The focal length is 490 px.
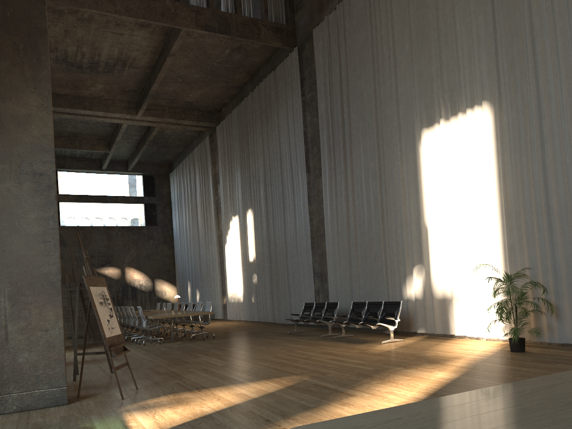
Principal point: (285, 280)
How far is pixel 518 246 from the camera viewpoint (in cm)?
854

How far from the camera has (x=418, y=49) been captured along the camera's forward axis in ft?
34.2

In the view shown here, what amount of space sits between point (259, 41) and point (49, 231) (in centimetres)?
1143

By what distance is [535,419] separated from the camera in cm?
295

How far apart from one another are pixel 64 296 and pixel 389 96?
8208 mm

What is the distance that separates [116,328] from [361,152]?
8.25m

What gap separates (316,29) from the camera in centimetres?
1405

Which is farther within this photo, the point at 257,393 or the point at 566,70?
the point at 566,70

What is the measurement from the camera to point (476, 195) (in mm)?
9273

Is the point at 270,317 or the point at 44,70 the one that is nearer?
the point at 44,70

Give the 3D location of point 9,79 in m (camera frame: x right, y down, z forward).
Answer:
(-3.23, -2.35, 5.73)

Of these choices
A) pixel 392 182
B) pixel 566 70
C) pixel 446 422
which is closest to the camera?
pixel 446 422

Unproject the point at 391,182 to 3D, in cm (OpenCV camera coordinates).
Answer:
(246, -229, 1148)

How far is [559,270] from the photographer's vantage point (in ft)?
26.0

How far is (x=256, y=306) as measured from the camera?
18.8 metres

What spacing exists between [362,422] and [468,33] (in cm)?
879

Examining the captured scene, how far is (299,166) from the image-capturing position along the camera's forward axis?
15.3 metres

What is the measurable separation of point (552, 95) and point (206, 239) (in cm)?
1816

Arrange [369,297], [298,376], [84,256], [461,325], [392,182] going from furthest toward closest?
[369,297] > [392,182] > [461,325] > [298,376] > [84,256]

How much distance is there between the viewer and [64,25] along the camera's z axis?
14418mm

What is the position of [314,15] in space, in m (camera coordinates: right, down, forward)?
(0.85, -7.80, 14.43)

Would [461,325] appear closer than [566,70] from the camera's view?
No

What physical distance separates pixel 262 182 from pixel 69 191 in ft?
142
